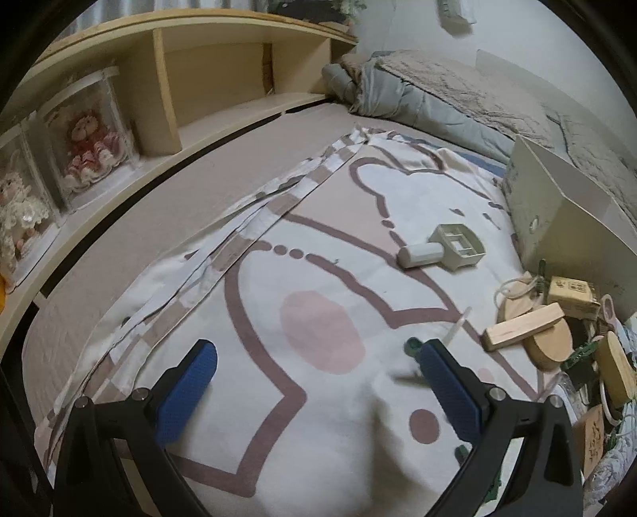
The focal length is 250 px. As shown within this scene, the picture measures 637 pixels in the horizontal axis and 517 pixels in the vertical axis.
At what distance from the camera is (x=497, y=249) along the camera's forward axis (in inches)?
9.65

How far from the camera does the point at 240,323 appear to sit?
0.150 m

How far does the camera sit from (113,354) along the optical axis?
4.47 inches

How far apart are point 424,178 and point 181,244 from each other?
13.88 inches

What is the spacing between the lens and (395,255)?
0.215 metres

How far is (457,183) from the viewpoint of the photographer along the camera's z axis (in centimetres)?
35.4

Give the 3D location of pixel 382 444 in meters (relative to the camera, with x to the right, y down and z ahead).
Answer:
(0.037, 0.097, 0.110)

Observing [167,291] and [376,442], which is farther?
[167,291]

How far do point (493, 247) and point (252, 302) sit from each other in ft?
0.930

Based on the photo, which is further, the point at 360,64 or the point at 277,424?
the point at 360,64

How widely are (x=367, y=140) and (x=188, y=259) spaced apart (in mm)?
344

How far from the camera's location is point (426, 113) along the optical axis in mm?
551

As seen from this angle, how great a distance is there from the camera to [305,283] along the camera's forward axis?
178 mm

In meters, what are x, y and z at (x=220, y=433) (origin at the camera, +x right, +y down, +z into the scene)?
(-0.052, 0.087, 0.104)

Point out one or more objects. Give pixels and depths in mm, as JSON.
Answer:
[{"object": "wooden shelf", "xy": [239, 107], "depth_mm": 596}, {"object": "cartoon-print blanket", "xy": [319, 239], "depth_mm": 212}]

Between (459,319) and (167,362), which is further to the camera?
(459,319)

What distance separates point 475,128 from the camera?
1.730 feet

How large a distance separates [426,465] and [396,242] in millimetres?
191
